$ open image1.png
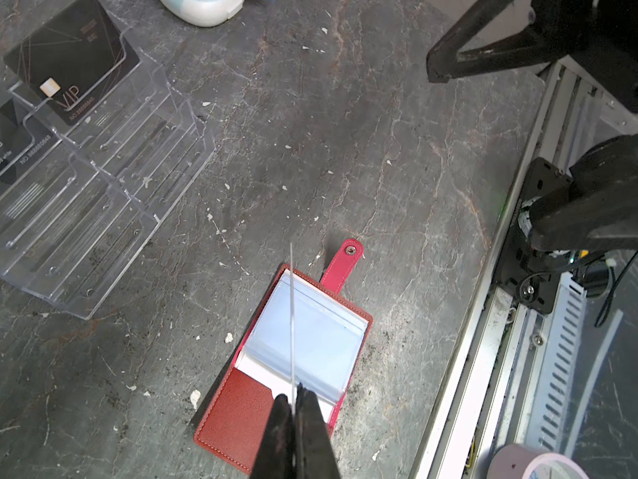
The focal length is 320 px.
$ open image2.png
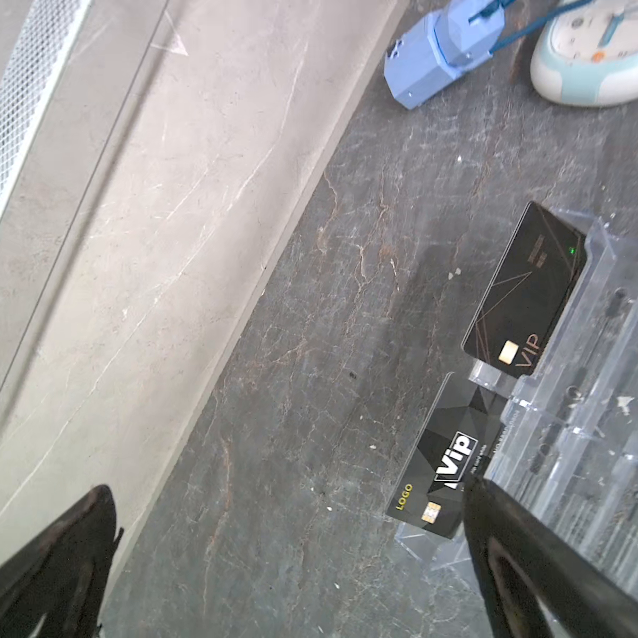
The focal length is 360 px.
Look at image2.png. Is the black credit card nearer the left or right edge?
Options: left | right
right
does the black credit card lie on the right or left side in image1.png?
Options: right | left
left
